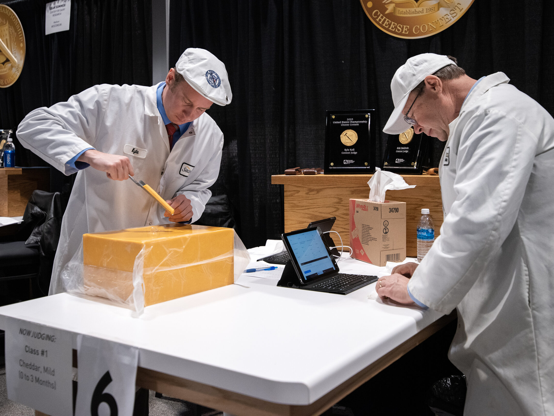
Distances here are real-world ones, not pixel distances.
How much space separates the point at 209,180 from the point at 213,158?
0.34 ft

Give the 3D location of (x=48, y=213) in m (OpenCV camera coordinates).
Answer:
(-1.56, 0.04, 3.18)

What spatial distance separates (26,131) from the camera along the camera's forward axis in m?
1.63

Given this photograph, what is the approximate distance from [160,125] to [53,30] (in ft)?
9.98

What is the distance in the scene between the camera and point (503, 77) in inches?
49.8

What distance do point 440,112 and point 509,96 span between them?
0.26 meters

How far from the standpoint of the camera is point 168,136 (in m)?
1.90

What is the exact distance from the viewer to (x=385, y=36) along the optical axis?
2.78 metres

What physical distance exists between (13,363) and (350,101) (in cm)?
239

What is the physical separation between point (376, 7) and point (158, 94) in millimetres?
1580

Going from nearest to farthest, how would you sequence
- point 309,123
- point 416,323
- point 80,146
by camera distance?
point 416,323 < point 80,146 < point 309,123

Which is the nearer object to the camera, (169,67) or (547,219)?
(547,219)

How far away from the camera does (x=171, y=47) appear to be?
3.47m

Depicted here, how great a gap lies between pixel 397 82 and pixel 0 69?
4.59m

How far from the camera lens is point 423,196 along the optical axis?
1.95 m

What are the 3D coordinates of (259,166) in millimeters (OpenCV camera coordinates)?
(-121, -291, 3233)

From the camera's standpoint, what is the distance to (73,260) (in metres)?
1.36

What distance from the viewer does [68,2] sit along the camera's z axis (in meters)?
4.05

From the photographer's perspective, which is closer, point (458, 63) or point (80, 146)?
point (80, 146)

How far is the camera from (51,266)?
3.02 meters

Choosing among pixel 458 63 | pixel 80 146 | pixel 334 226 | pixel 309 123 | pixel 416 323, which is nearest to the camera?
pixel 416 323

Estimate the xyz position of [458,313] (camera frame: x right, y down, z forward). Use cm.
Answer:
(53, 31, 134)

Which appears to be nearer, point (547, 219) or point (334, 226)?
point (547, 219)
